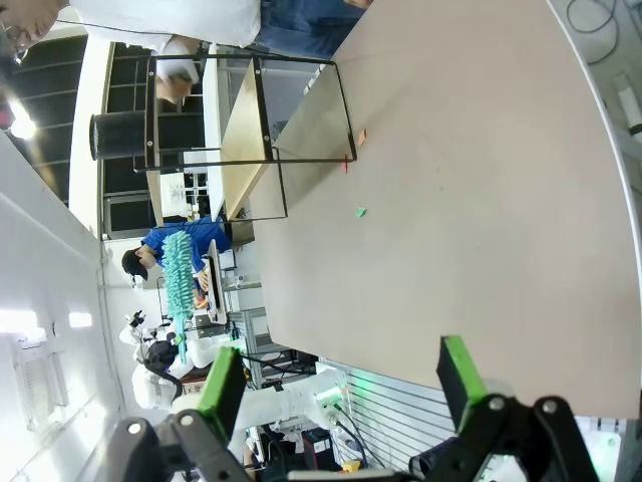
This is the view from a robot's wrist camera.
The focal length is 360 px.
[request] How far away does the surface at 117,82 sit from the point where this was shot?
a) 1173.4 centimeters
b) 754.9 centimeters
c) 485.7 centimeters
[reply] c
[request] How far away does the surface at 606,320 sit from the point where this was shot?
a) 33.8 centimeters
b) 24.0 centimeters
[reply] b
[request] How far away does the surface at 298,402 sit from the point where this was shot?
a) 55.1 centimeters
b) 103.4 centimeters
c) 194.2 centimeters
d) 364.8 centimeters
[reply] b
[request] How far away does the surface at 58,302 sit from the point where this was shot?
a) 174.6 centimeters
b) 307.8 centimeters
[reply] b
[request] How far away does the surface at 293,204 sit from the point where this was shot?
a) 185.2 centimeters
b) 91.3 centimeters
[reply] b
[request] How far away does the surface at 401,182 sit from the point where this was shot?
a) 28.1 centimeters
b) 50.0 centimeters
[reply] b
